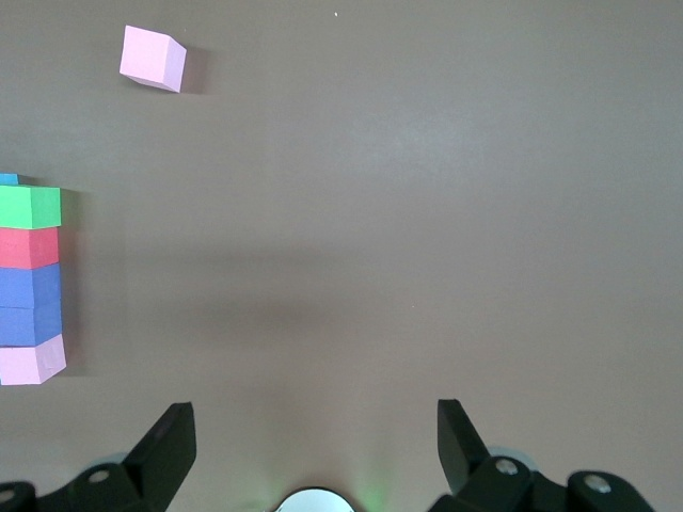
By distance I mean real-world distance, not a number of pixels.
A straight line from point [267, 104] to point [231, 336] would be 37 cm long.
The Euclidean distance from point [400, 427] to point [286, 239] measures 37 cm.
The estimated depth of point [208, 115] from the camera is 62 cm.
